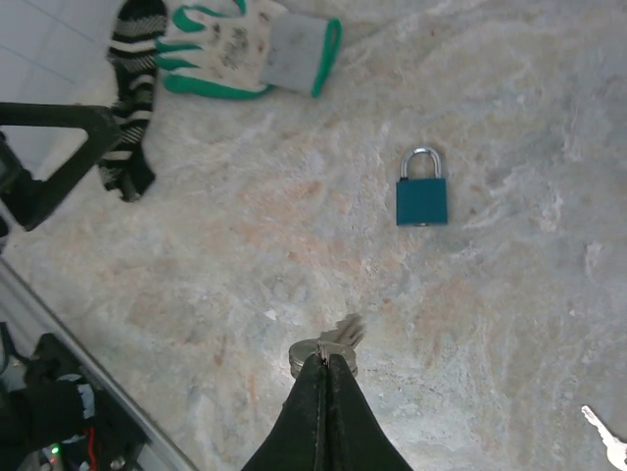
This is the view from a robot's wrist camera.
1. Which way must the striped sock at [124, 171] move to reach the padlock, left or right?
Right
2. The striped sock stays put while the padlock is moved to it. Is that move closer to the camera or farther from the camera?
Farther
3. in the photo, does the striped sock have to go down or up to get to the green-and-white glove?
Up
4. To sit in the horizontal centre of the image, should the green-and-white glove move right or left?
Right
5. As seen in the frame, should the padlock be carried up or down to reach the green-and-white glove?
Up
